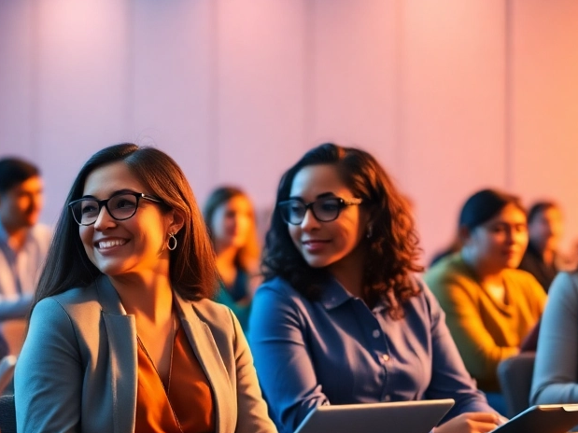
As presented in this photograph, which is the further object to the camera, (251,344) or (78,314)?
(251,344)

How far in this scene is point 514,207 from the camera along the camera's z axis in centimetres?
535

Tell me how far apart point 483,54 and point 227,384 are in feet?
23.3

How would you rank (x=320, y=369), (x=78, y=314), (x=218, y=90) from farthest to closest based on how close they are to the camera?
1. (x=218, y=90)
2. (x=320, y=369)
3. (x=78, y=314)

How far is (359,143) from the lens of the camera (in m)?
10.00

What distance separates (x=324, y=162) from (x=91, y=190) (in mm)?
986

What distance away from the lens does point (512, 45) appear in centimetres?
966

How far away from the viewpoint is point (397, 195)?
3770 mm

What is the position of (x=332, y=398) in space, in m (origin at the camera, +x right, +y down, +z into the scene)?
(0.11, 0.47, 3.55)

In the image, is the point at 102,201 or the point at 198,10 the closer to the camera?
the point at 102,201

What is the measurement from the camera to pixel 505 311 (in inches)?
210

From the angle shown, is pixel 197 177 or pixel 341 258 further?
pixel 197 177

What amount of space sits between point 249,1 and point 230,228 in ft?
11.7

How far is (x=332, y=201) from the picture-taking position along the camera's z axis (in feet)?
12.0

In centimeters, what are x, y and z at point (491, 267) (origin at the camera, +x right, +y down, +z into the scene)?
(78, 20, 531)

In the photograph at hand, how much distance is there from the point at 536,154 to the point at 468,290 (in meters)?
4.61

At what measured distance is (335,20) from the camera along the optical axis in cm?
1003

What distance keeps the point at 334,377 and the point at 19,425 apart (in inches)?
41.3

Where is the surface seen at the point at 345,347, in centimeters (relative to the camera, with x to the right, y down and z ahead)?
(14, 34, 357)

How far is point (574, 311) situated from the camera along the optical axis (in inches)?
160

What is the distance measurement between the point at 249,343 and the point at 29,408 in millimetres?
974

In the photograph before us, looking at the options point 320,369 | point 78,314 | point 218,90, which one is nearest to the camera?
point 78,314

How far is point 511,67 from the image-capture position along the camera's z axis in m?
9.67
